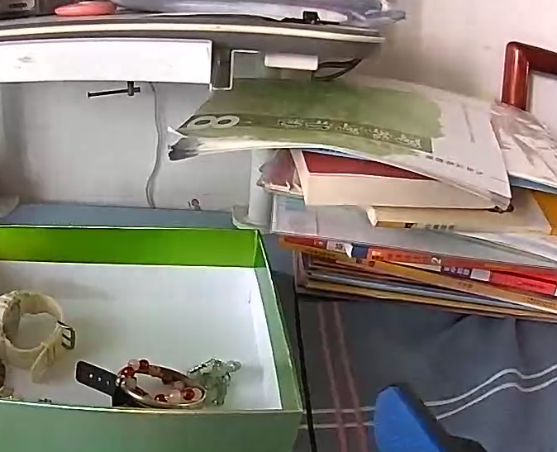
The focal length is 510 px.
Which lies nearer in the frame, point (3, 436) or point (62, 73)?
point (3, 436)

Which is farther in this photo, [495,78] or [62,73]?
[495,78]

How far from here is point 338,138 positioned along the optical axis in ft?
1.198

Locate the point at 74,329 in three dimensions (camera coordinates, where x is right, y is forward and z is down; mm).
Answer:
(-165, 388, 85)

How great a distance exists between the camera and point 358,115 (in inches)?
16.32

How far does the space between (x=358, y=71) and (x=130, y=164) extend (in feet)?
1.035

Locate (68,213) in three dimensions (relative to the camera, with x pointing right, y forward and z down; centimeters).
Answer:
(-26.7, 61.1, -1.7)

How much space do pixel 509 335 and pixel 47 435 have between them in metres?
0.375

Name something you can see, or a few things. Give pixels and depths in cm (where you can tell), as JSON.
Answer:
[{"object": "white shelf", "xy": [92, 47], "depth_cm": 30.0}, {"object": "red bead bracelet", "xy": [162, 386]}, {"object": "pale green trinket", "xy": [216, 375], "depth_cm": 35.3}, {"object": "black strap", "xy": [96, 375], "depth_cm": 32.7}, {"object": "cream watch", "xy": [30, 328], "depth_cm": 37.0}]

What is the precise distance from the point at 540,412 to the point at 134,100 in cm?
55.7

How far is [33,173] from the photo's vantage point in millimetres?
629

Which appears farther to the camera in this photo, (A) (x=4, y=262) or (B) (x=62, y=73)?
(A) (x=4, y=262)

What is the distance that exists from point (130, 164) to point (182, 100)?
0.360 feet

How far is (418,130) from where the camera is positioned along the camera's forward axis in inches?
15.63

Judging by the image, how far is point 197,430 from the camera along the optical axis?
0.240 meters

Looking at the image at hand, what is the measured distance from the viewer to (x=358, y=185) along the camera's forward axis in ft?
1.284

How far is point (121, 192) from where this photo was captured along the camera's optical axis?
0.656m

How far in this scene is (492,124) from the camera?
0.444m
